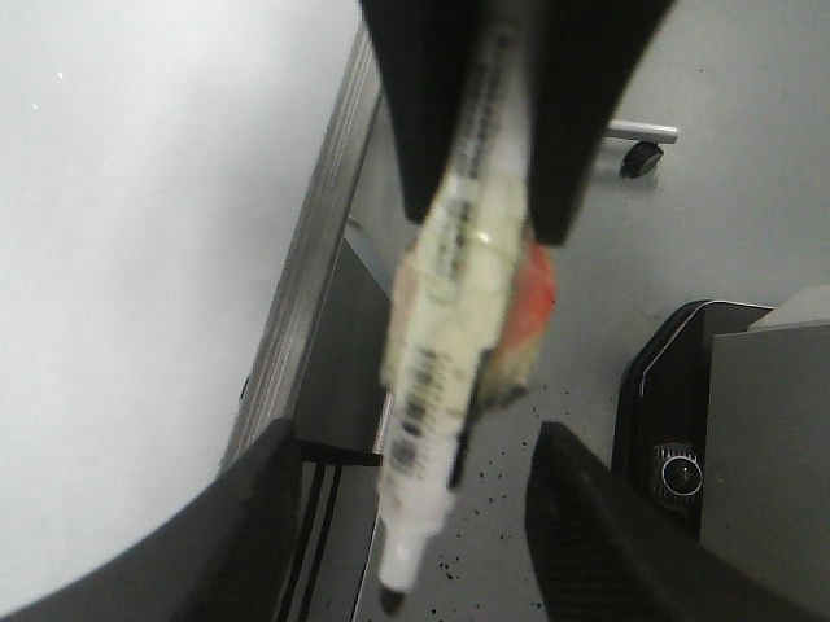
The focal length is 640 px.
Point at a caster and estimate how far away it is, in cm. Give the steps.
Position in the image: (643, 156)
Edges: (622, 177), (655, 144)
Apparent size = √((655 − 622)² + (177 − 144)²) = 47 px
Actual size ≈ 7.8 cm
Distance from the camera = focal length × actual size ÷ apparent size = 640 × 7.8 ÷ 47 = 106.2 cm
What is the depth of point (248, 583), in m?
0.081
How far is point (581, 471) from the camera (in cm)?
9.3
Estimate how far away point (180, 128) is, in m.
0.234
